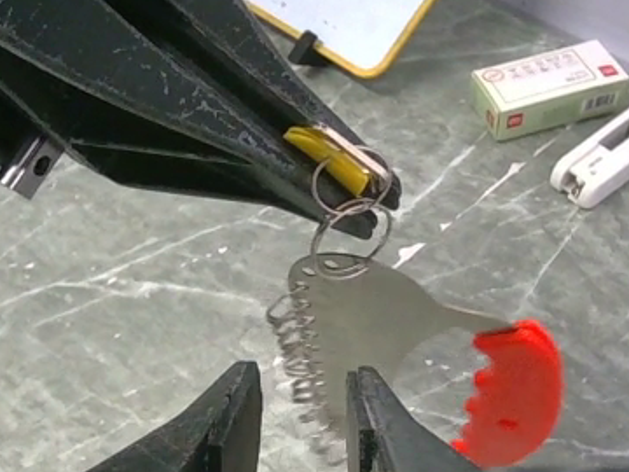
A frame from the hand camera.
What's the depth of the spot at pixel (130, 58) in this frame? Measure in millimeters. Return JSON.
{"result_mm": 142}
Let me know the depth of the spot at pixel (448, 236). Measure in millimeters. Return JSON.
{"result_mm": 503}
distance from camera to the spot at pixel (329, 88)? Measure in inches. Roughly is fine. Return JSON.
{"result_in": 24}
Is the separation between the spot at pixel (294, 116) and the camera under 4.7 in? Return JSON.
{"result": false}
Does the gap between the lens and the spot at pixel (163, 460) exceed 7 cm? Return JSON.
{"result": true}
